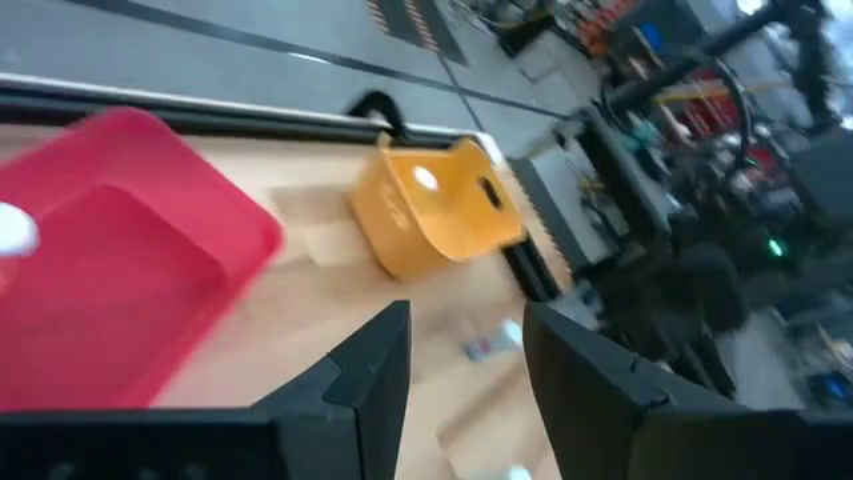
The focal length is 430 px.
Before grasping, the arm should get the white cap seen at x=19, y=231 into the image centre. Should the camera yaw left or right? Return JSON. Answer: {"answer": "left"}
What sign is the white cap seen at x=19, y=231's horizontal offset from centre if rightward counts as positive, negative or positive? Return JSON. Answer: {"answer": "negative"}
